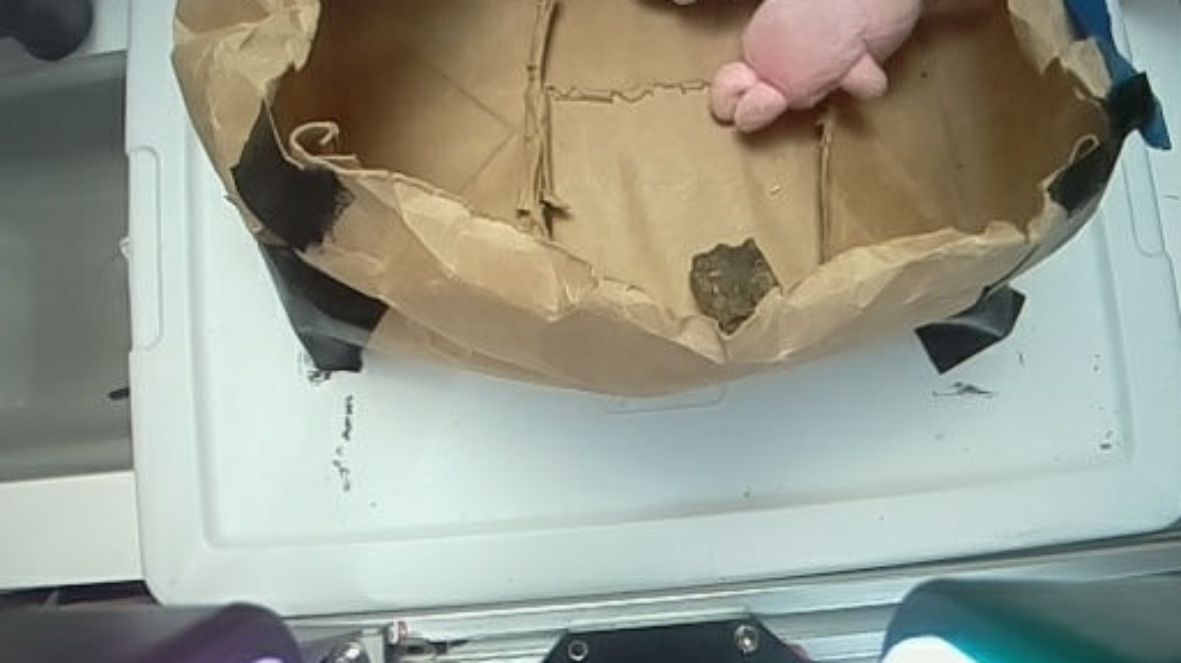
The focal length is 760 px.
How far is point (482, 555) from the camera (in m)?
0.288
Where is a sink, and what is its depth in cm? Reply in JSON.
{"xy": [1, 307], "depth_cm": 37.7}
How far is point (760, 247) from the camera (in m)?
0.288
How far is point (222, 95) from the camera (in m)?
0.186
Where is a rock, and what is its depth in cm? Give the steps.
Pixel: (735, 279)
Edge pixels: (696, 302), (770, 265)
Apparent span = sqrt((770 - 696)^2 + (302 - 265)^2) = 83 px
True span: about 2.9 cm
Distance = focal length * true span / apparent span = 760 * 2.9 / 83 = 26.6 cm
